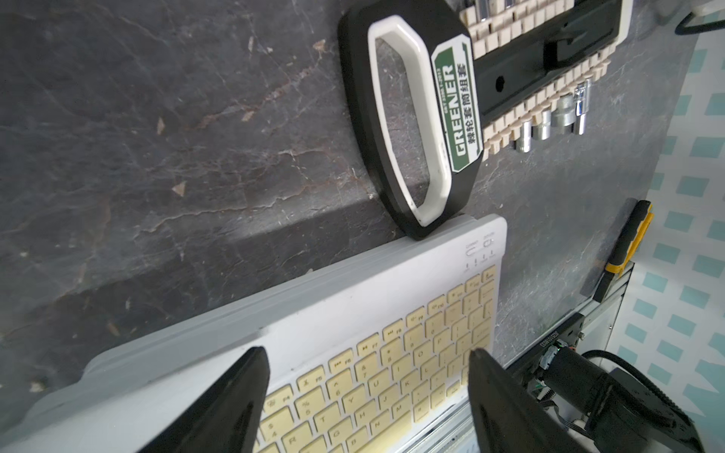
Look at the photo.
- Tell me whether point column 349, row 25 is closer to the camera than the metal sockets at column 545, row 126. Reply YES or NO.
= YES
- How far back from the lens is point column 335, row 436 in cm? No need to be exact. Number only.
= 15
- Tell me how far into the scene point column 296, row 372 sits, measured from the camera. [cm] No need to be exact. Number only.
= 12
